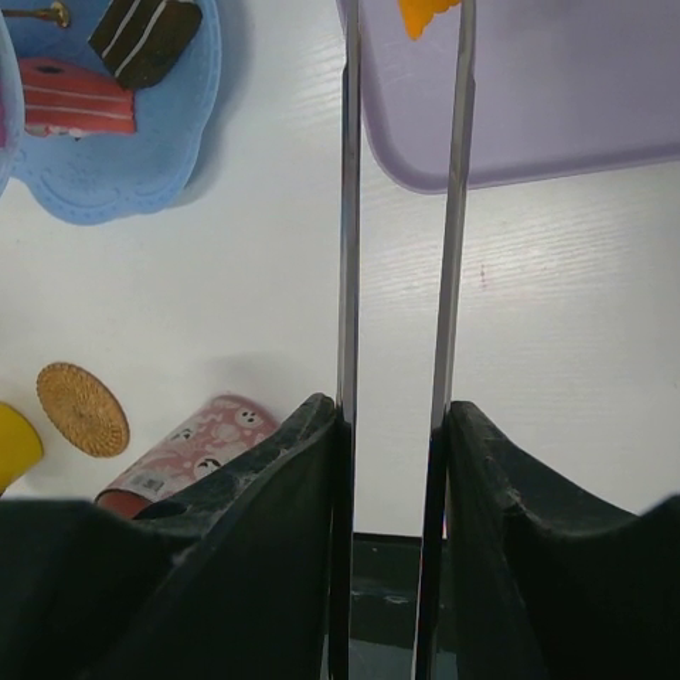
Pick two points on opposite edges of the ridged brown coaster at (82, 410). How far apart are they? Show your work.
Physical size ~ 10.7 cm
Edge pixels: (42, 369), (122, 449)
Size in the image = sqrt((122 - 42)**2 + (449 - 369)**2) = 113 px
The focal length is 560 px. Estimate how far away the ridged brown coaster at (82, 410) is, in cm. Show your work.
Depth = focal length * physical size / size in the image = 560 * 10.7 / 113 = 53.0 cm
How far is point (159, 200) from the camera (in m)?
0.363
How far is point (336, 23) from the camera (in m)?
0.292
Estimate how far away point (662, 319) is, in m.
0.302
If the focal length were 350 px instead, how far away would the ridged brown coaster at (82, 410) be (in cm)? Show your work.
Depth = focal length * physical size / size in the image = 350 * 10.7 / 113 = 33.1 cm
